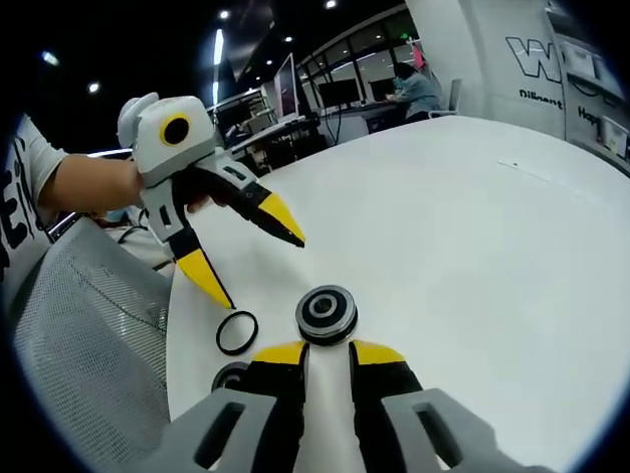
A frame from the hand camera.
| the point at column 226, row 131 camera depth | 3161 millimeters |
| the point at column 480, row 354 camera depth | 84 millimeters |
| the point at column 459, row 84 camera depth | 1254 millimeters |
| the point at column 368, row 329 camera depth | 131 millimeters |
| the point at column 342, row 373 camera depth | 111 millimeters |
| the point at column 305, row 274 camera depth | 196 millimeters |
